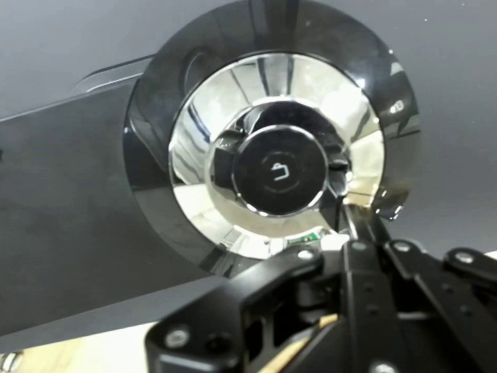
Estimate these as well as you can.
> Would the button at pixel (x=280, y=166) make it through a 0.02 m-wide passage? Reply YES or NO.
NO
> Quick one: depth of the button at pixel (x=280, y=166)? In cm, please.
16.5 cm
